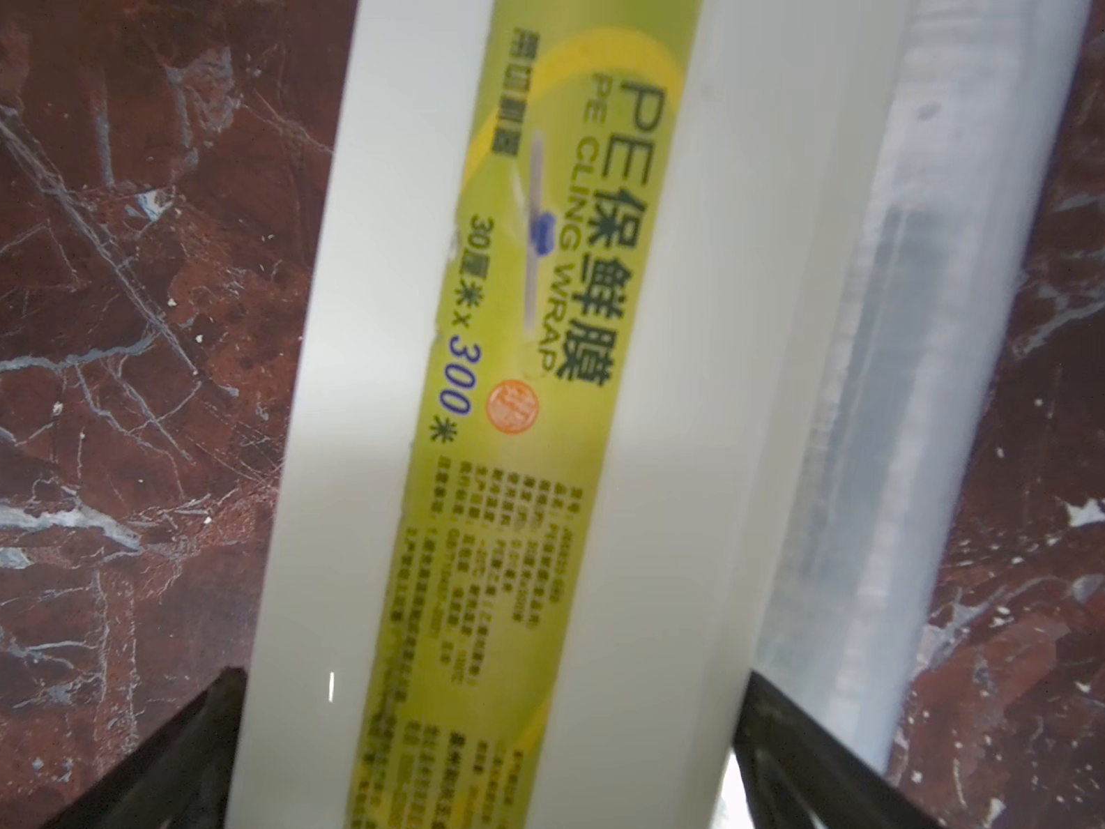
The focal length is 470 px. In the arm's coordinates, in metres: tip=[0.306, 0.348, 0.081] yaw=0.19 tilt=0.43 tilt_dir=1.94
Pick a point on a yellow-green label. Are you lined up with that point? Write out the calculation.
Yellow-green label: at (583, 62)
Going straight down, the gripper lands at: (489, 688)
Offset right in the image: about 0.015 m
Offset up in the image: about 0.101 m
Image right, in the arm's axes = (cos(yaw), sin(yaw)) = (cos(0.19), sin(0.19)) = (0.982, 0.189)
Image up, in the arm's axes = (-sin(yaw), cos(yaw)) = (-0.189, 0.982)
Move = offset right * image right + offset up * image up = 0.015 * (0.982, 0.189) + 0.101 * (-0.189, 0.982) = (-0.004, 0.102) m
Target = tip + move = (0.306, 0.348) + (-0.004, 0.102) = (0.302, 0.450) m
Length of the move = sqrt((-0.004)^2 + 0.102^2) = 0.102 m
Lined up (within 0.02 m)? 0.102 >= 0.02, so no
